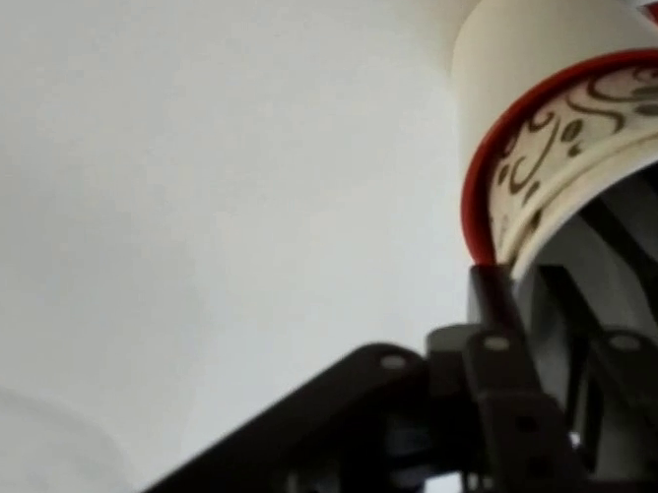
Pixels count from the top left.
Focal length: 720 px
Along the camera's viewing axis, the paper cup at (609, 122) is 0.160m out.
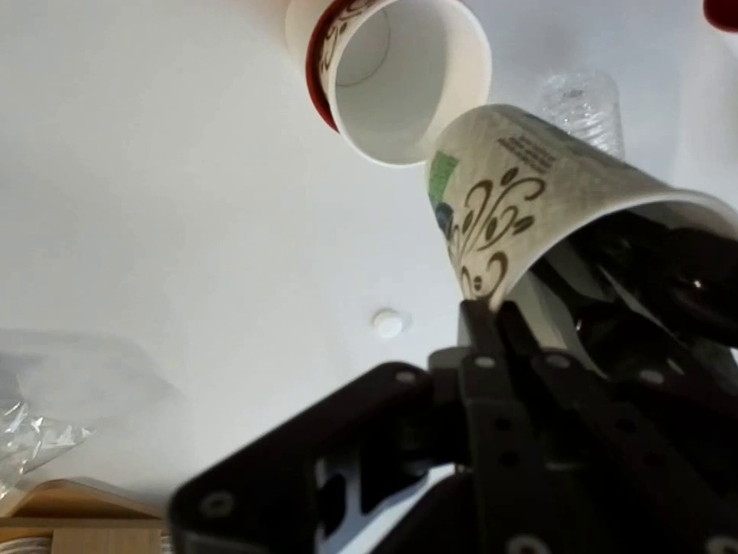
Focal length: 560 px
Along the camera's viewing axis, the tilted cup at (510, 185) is 0.177m out.
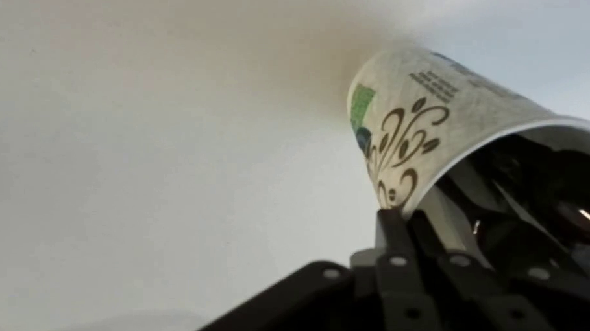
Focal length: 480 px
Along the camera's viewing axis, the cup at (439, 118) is 0.168m out.
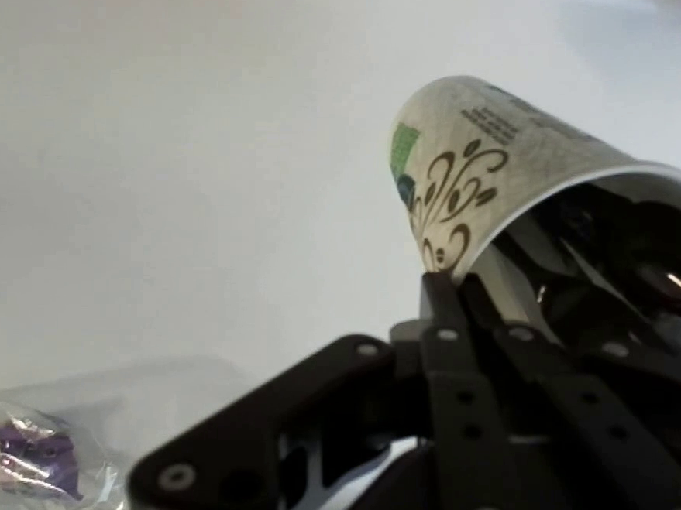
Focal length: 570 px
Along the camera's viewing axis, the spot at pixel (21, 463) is 0.360m out.
